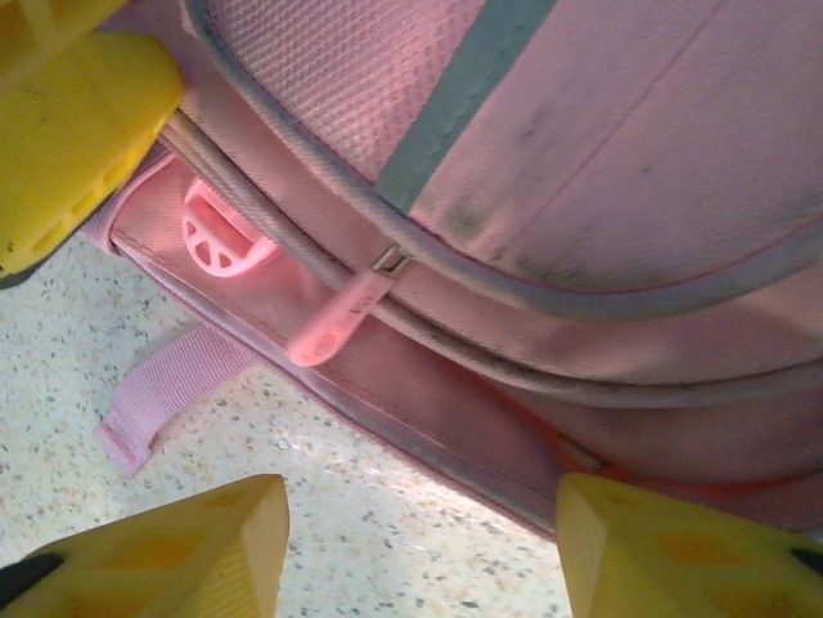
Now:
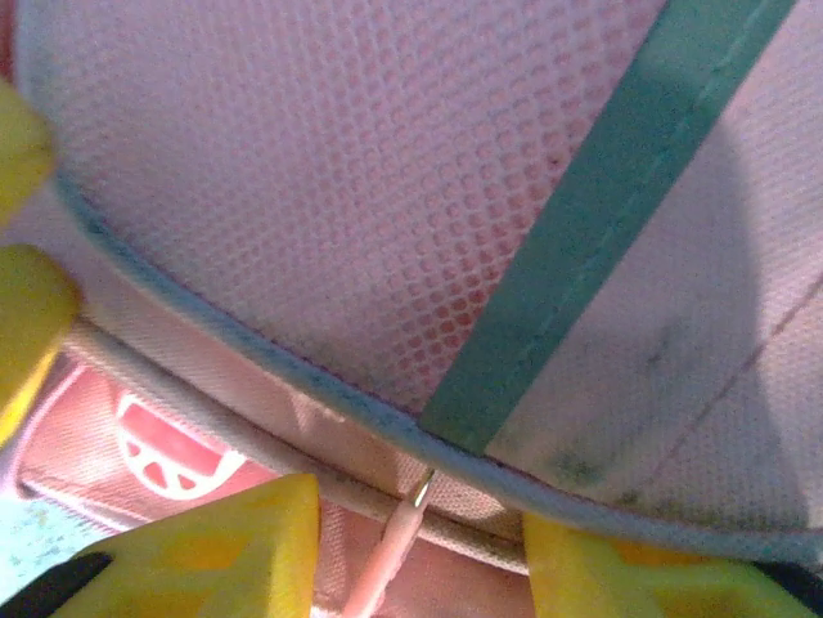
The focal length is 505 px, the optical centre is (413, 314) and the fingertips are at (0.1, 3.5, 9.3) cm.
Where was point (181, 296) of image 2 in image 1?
[252, 87]
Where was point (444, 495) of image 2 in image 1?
[407, 289]
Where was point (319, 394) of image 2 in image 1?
[319, 165]
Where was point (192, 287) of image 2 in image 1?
[259, 80]
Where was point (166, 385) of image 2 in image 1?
[225, 169]
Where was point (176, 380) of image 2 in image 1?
[232, 166]
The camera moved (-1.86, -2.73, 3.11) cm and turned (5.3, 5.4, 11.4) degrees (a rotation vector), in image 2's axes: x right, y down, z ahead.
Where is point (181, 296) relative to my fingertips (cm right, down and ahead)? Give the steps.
Same point in image 1: (252, 87)
Lens distortion: small
Corrected for the turn = (252, 87) rotated by (-5.3, -5.4, -11.4) degrees = (167, 174)
Parallax in y = 174 - 296 = -122 px
Pixels from centre = 174 - 314 = -140 px
Depth = (focal length × move down - pixels from centre × move ahead) / parallax = (505 × (-2.73) - (-140) × 3.11) / (-122) = (-1378.65 - (-435.4)) / (-122) = -943.25 / (-122) = 7.7 cm
Right of the camera = (x - centre x) × depth / focal length = (181 - 413) × 7.7 / 505 = -3.5 cm
Down from the camera = (y - centre y) × depth / focal length = (296 - 314) × 7.7 / 505 = -0.3 cm
Offset = (right, down, depth) - fingertips = (-3.5, -0.3, 7.7) - (0.1, 3.5, 9.3) = (-3.6, -3.8, -1.6) cm
Between the fingers? no
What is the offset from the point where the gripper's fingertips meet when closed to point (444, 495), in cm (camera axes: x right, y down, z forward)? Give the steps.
Same point in image 1: (407, 289)
Lens distortion: small
Corrected for the turn = (407, 289) rotated by (-5.3, -5.4, -11.4) degrees = (359, 342)
Parallax in y = 342 - 495 = -153 px
Pixels from centre = 342 - 314 = 28 px
Depth = (focal length × move down - pixels from centre × move ahead) / parallax = (505 × (-2.73) - 28 × 3.11) / (-153) = (-1378.65 - 87.08) / (-153) = -1465.73 / (-153) = 9.6 cm
Right of the camera = (x - centre x) × depth / focal length = (444 - 413) × 9.6 / 505 = 0.6 cm
Down from the camera = (y - centre y) × depth / focal length = (495 - 314) × 9.6 / 505 = 3.4 cm
Offset = (right, down, depth) - fingertips = (0.6, 3.4, 9.6) - (0.1, 3.5, 9.3) = (0.5, -0.1, 0.3) cm
Between the fingers? yes
